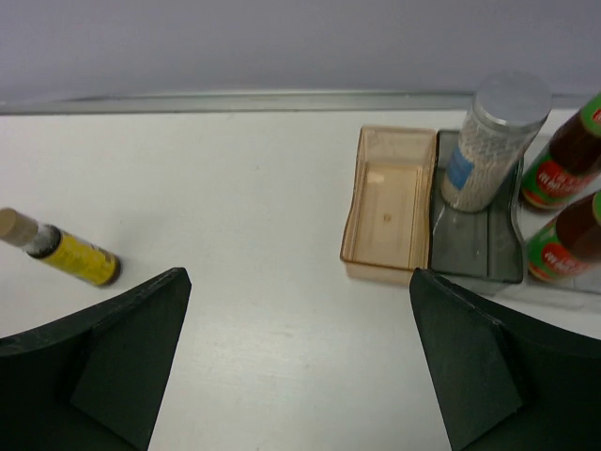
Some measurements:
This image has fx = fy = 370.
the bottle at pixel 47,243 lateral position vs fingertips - 24.1 cm to the left
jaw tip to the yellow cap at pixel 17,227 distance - 30.1 cm
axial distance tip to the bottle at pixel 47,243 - 13.3 cm
